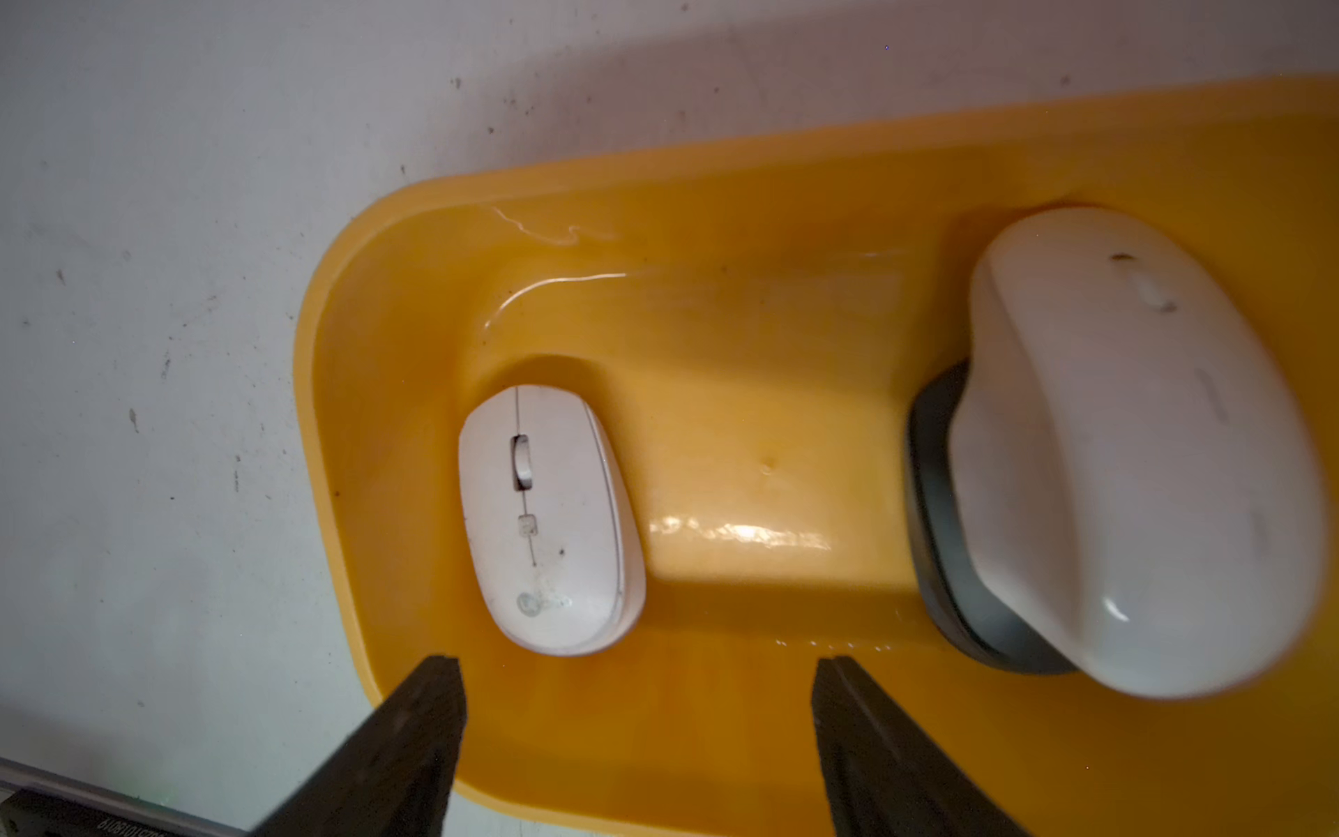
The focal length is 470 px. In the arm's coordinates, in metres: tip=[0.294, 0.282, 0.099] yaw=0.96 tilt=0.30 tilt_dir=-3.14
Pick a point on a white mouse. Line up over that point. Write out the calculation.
White mouse: at (551, 527)
Going straight down, the gripper lands at: (699, 507)
Gap right in the picture ≈ -0.048 m
Gap up in the picture ≈ 0.002 m
Picture right, in the arm's axes = (cos(yaw), sin(yaw)) = (cos(0.96), sin(0.96)) = (0.574, 0.819)
Picture up, in the arm's axes = (-sin(yaw), cos(yaw)) = (-0.819, 0.574)
Move = gap right * picture right + gap up * picture up = -0.048 * (0.574, 0.819) + 0.002 * (-0.819, 0.574) = (-0.029, -0.038) m
Goal = tip + move = (0.294, 0.282) + (-0.029, -0.038) = (0.265, 0.244) m
Length of the move = sqrt((-0.029)^2 + (-0.038)^2) = 0.048 m
Lined up before moving (within 0.02 m)? 0.048 >= 0.02, so no
